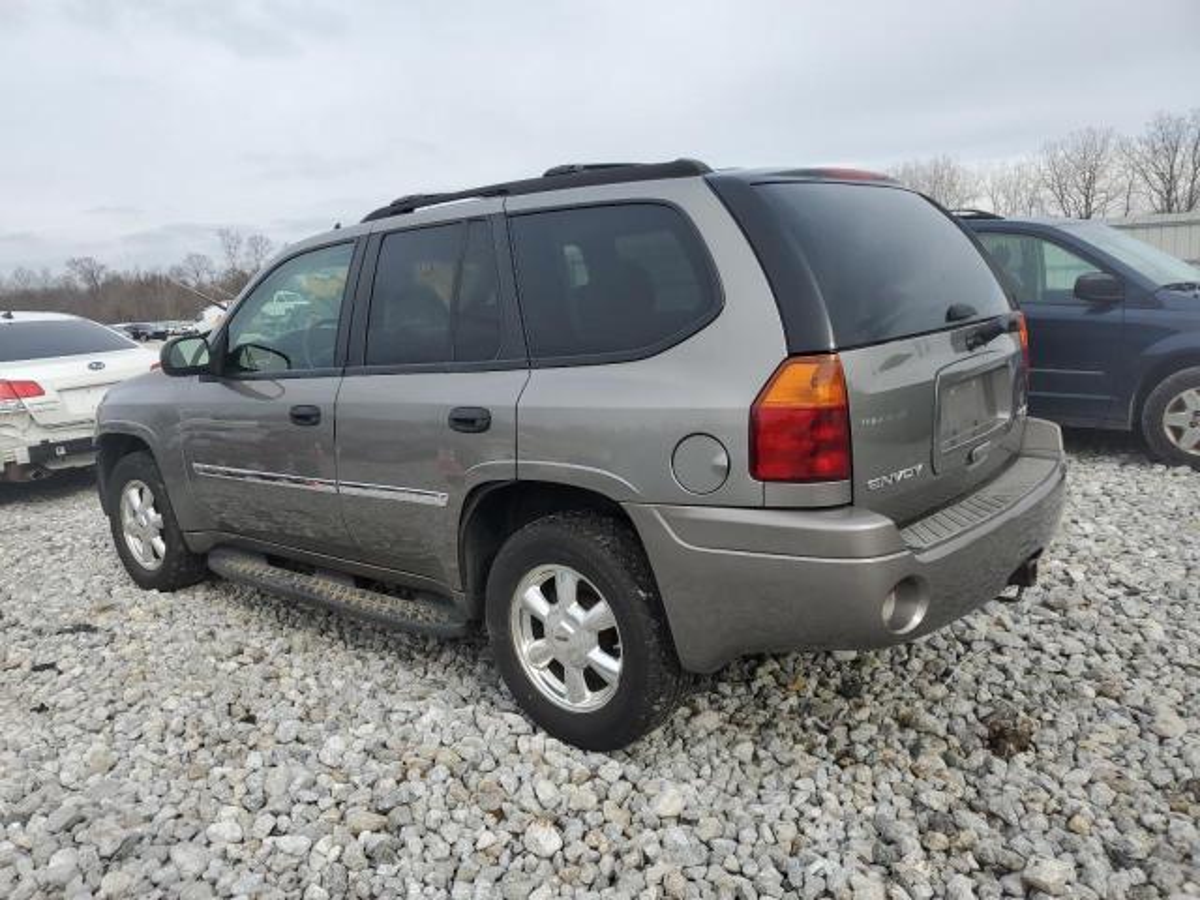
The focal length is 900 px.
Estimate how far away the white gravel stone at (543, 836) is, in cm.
259.6
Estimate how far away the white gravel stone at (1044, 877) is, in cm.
229.7
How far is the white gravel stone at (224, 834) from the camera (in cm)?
268.8
